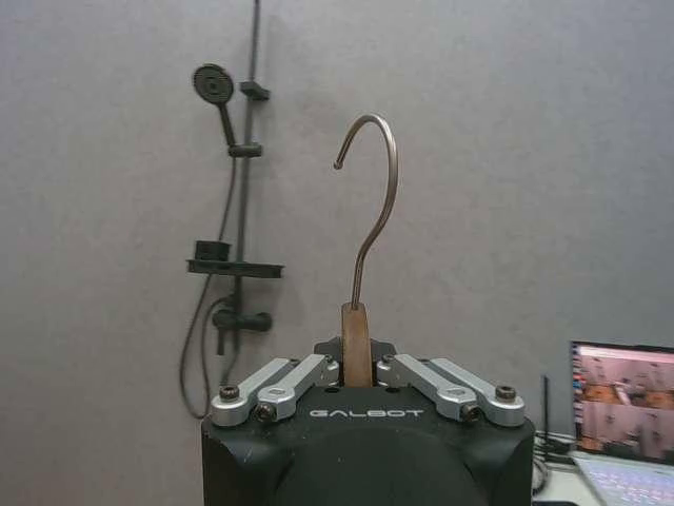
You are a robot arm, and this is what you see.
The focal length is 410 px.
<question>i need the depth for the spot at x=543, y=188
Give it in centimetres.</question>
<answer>It's about 108.9 cm away.</answer>
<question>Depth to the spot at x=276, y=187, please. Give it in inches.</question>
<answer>About 51.0 in.</answer>
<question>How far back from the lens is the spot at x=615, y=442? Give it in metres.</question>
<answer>That's 0.837 m.</answer>
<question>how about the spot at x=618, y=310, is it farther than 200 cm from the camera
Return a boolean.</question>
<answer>false</answer>
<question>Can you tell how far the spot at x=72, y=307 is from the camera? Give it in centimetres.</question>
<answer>150.7 cm.</answer>
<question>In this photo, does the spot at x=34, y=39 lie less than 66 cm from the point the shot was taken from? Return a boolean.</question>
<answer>false</answer>
